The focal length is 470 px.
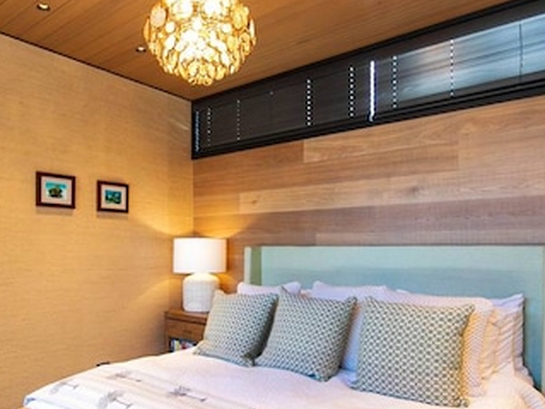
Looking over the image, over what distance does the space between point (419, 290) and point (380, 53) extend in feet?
5.13

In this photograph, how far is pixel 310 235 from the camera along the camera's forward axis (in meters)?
3.59

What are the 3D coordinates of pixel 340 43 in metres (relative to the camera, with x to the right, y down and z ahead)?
(0.42, -1.04, 3.34)

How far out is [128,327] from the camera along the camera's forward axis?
11.9 feet

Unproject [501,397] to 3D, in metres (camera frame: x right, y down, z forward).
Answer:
(0.97, 0.84, 2.04)

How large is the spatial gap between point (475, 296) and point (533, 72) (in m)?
1.25

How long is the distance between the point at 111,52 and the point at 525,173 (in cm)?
276

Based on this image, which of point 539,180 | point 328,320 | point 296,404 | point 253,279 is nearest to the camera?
point 296,404

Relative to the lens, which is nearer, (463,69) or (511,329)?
(511,329)

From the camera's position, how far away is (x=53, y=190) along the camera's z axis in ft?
10.6

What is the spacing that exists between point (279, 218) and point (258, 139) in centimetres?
66

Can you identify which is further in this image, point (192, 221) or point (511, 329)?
point (192, 221)

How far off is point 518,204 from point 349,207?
40.7 inches

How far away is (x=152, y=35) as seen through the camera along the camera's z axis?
1882 mm

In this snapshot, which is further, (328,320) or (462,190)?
(462,190)

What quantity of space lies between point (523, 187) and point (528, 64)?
66cm

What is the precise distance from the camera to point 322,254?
336cm

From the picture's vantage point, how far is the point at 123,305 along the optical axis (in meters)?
3.62

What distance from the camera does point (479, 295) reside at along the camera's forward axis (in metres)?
2.77

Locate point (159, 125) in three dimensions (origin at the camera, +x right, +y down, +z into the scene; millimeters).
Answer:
(-996, -662, 4096)

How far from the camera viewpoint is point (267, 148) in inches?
154

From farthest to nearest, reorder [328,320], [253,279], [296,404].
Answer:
[253,279] → [328,320] → [296,404]

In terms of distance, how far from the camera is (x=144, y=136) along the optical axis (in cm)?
395
